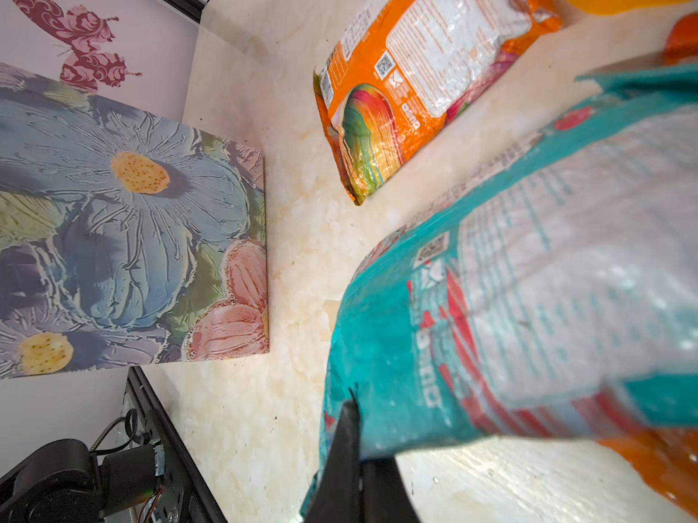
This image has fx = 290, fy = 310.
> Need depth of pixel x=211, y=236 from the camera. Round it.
about 26 cm
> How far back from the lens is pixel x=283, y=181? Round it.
about 30 cm
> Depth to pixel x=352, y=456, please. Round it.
about 7 cm
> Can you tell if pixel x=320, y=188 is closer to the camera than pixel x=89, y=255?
no
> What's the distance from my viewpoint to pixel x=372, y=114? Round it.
about 19 cm
